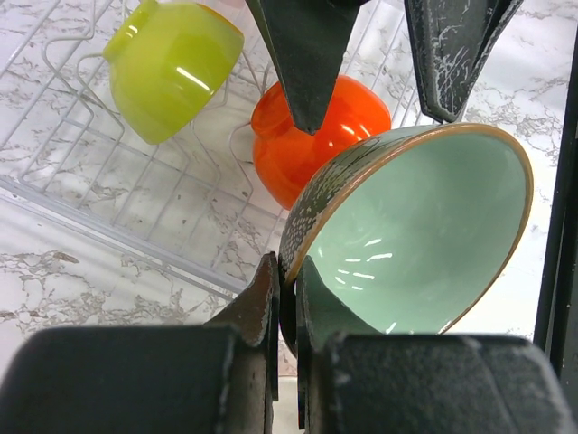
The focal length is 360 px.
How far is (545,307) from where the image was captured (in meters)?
0.361

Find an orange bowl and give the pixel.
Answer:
(316, 136)

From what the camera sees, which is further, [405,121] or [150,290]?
[405,121]

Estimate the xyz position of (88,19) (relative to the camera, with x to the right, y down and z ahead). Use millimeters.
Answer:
(-200, -193, 340)

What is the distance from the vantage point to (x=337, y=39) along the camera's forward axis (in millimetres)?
189

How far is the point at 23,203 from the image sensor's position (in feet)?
0.960

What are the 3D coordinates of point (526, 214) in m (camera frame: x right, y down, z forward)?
(0.101, -0.002, 0.153)

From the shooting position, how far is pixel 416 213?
0.579 feet

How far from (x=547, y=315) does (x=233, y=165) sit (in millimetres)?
352

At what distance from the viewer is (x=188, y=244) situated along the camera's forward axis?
0.310m

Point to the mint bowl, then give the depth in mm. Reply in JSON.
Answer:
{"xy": [415, 235], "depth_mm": 181}

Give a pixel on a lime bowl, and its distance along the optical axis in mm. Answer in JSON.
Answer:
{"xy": [170, 70], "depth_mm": 230}

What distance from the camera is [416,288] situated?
0.184m

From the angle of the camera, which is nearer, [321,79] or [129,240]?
[321,79]

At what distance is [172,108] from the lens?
0.770 feet

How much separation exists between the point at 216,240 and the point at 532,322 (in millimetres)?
323

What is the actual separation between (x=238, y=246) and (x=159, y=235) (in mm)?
69

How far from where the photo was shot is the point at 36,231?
29.1 centimetres

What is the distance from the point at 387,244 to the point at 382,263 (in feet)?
0.034

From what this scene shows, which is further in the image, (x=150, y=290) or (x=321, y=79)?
(x=150, y=290)
